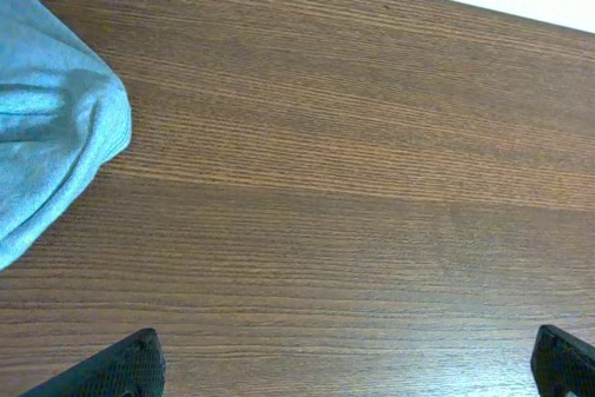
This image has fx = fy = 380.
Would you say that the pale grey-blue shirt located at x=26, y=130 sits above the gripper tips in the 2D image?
Yes
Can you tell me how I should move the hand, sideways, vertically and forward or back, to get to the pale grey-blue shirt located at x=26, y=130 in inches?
Left: 6.7 inches; up: 0.9 inches; forward: 5.0 inches
